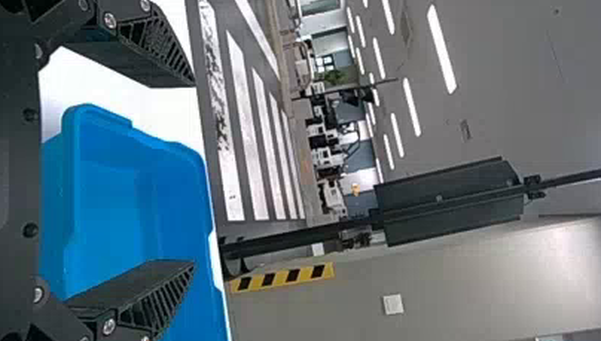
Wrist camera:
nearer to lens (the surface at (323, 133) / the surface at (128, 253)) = surface at (128, 253)
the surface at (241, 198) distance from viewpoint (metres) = 3.1
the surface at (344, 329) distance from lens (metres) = 2.3
